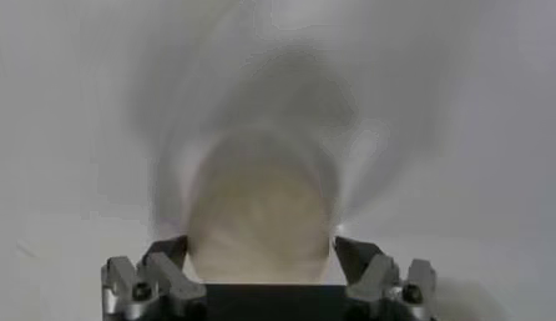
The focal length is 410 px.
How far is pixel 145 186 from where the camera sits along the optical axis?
9.85 inches

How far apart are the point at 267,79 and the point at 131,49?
8.7 cm

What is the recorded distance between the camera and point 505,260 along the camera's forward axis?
10.16 inches

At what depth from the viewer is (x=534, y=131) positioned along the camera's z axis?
0.248 metres

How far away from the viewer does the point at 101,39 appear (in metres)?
0.239

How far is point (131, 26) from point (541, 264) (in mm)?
286

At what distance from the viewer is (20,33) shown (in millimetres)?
237

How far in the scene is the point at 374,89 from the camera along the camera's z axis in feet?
0.790

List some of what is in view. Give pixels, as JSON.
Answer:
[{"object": "baozi", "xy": [258, 211]}]

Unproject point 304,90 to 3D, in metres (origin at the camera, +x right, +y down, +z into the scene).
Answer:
(0.015, -0.040, 0.236)

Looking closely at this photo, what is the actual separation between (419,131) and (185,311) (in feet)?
0.553

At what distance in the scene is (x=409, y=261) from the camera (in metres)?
0.256

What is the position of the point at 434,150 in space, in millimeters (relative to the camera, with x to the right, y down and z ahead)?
(91, -6, 248)

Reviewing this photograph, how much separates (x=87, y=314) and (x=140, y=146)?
11.5 cm

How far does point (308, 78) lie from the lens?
235mm

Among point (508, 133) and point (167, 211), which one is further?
point (508, 133)

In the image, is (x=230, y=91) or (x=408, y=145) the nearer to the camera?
(x=230, y=91)
